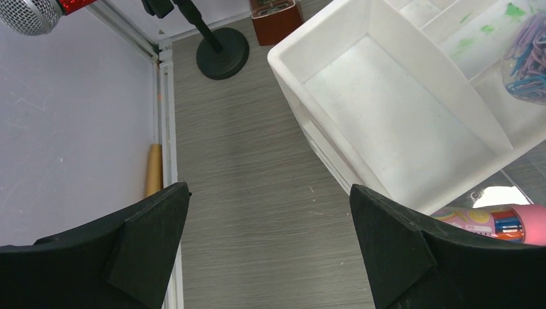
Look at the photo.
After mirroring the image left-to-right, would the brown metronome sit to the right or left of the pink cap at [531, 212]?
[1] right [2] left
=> [1] right
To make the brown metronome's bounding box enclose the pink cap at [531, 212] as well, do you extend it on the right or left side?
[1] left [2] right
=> [2] right
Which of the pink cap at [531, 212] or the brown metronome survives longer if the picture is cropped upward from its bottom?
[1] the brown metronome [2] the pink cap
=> [1] the brown metronome
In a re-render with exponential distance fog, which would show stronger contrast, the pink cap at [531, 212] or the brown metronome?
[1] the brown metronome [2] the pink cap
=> [2] the pink cap
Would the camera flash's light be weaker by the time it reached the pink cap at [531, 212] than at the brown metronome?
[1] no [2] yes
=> [1] no
